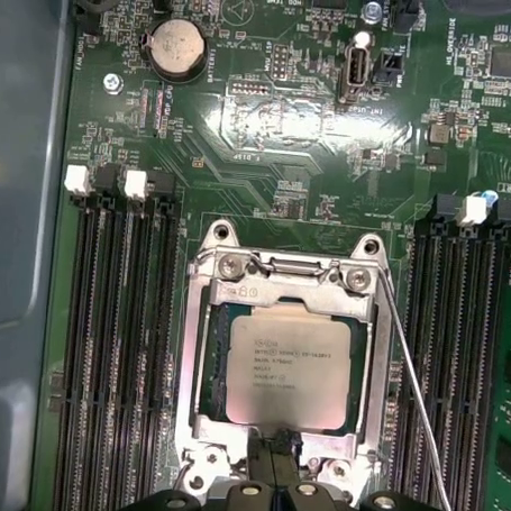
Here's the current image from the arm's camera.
The chip @ column 288, row 365 width? Reply in plain English.
Looks like 4.4 centimetres.
What's the distance to the chip @ column 288, row 365 from the camera position? Reply in plain English.
Looks like 16.0 centimetres.
